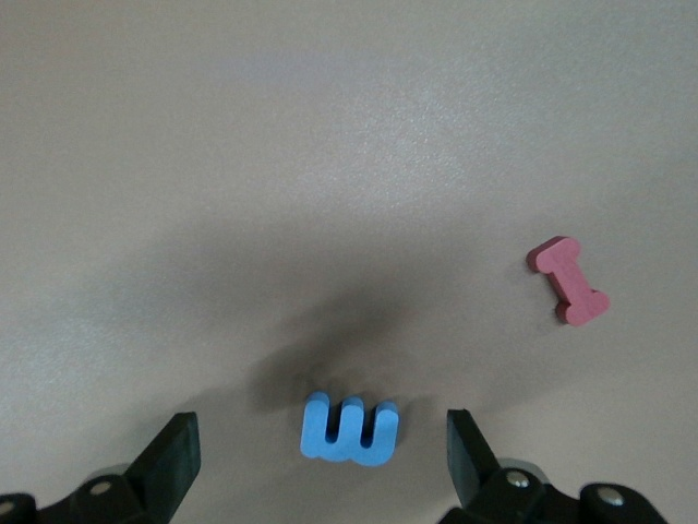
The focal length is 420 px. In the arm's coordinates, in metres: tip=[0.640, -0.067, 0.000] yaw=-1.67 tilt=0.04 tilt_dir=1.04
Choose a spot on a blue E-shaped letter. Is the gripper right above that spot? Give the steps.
Blue E-shaped letter: at (351, 429)
Going straight down, the gripper lands at: (323, 417)
Gap right in the picture ≈ 0.010 m
Gap up in the picture ≈ -0.003 m
Picture right, in the arm's axes = (cos(yaw), sin(yaw)) = (cos(-1.67), sin(-1.67)) = (-0.099, -0.995)
Picture up, in the arm's axes = (-sin(yaw), cos(yaw)) = (0.995, -0.099)
Move = gap right · picture right + gap up · picture up = 0.010 · (-0.099, -0.995) + (-0.003) · (0.995, -0.099) = (-0.004, -0.010) m
Target = tip + move = (0.640, -0.067) + (-0.004, -0.010) = (0.636, -0.077) m
Distance to move = √((-0.004)² + (-0.010)²) = 0.011 m
Lined up (within 0.02 m)? 0.011 < 0.02, so yes
